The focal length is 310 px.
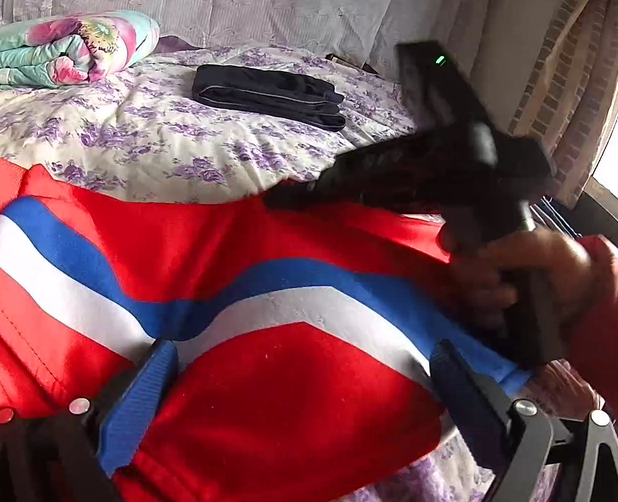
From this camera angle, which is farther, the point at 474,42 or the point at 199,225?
the point at 474,42

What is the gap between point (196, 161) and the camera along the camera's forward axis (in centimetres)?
24.7

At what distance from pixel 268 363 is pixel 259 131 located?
333 mm

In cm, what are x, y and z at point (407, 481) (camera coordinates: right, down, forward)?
(3.7, 8.5, 8.6)

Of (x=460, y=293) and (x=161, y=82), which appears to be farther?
(x=161, y=82)

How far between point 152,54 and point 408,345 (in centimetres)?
84.1

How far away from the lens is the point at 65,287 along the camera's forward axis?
0.289 ft

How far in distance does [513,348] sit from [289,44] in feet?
2.77

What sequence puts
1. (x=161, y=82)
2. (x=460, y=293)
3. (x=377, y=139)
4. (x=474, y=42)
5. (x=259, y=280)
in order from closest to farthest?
1. (x=259, y=280)
2. (x=460, y=293)
3. (x=161, y=82)
4. (x=377, y=139)
5. (x=474, y=42)

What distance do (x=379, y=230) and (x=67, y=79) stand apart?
459mm

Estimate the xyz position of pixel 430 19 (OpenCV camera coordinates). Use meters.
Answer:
(0.392, -0.745, 0.722)

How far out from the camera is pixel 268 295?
4.60 inches

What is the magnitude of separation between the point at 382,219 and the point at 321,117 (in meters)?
0.38

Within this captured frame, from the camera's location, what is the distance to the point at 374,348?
10.4cm

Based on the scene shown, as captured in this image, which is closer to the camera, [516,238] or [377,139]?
[516,238]

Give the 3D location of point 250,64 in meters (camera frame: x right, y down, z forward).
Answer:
(-0.139, -0.451, 0.637)

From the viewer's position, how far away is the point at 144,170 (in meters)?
0.21

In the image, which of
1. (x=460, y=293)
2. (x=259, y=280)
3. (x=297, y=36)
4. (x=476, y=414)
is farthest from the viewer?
(x=297, y=36)

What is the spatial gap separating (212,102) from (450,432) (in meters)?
0.48

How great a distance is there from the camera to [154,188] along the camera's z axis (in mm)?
195

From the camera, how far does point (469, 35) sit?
2.655 feet

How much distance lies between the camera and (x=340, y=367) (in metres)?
0.09

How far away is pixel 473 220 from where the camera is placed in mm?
143
